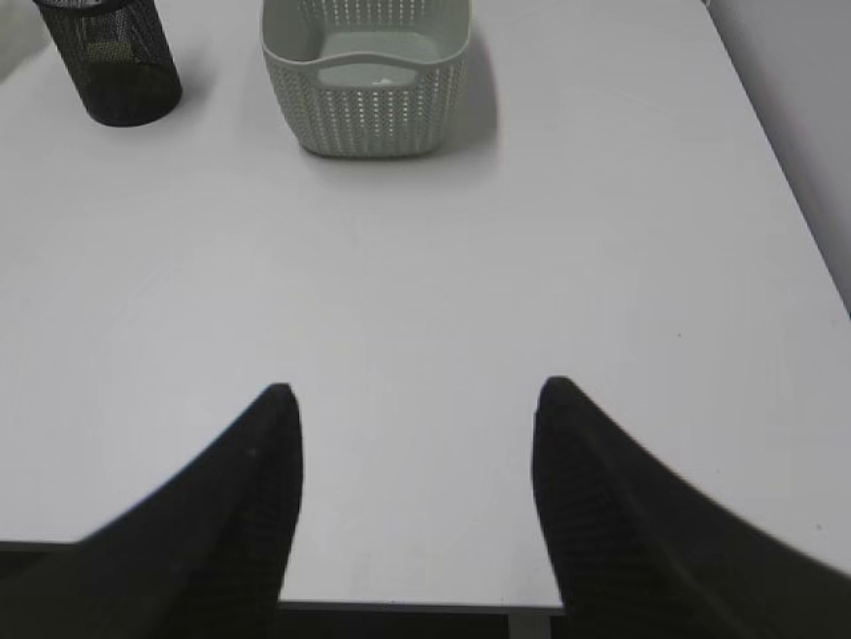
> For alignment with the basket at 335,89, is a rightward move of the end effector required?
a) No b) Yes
a)
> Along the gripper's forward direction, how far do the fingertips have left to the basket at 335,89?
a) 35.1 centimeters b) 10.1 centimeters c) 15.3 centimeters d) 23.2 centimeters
a)
